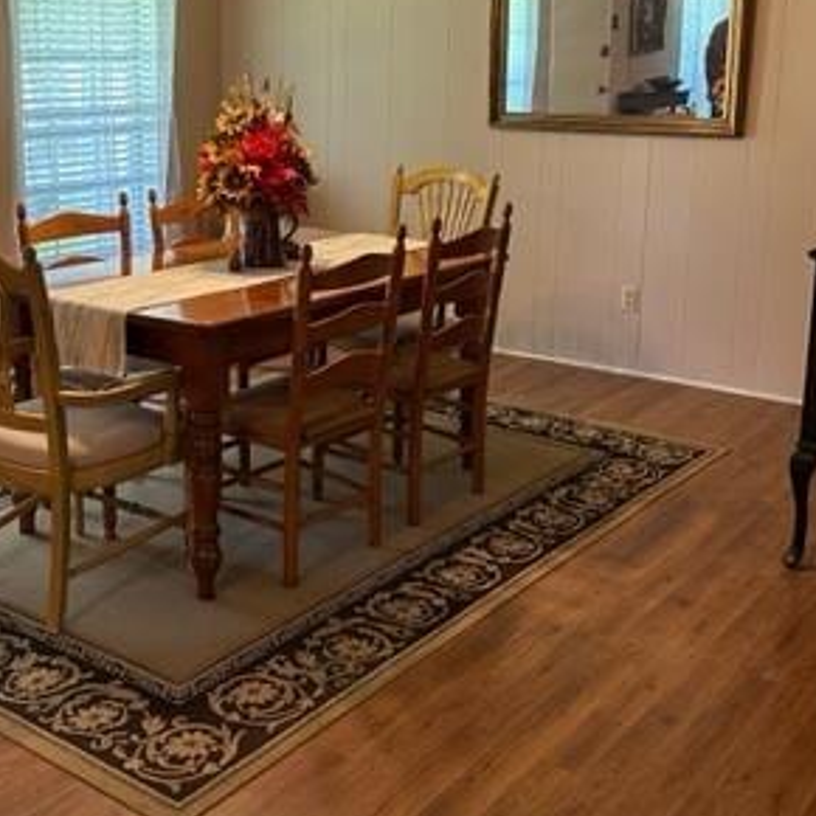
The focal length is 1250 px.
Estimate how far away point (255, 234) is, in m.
3.840
